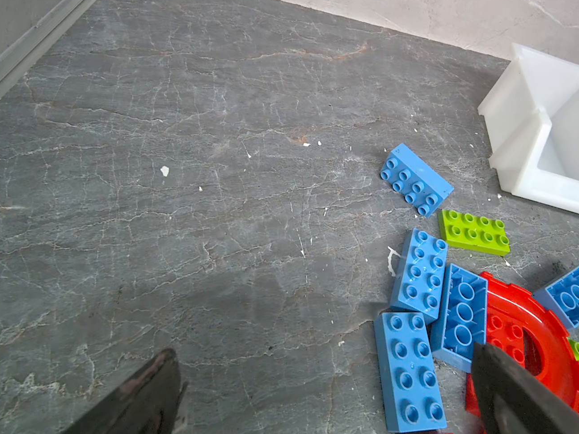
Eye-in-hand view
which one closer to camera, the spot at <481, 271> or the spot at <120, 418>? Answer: spot at <120, 418>
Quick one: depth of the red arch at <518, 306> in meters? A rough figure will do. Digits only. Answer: 0.23
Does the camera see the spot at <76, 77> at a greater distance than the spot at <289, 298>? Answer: yes
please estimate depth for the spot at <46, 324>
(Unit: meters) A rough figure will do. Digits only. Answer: 0.21
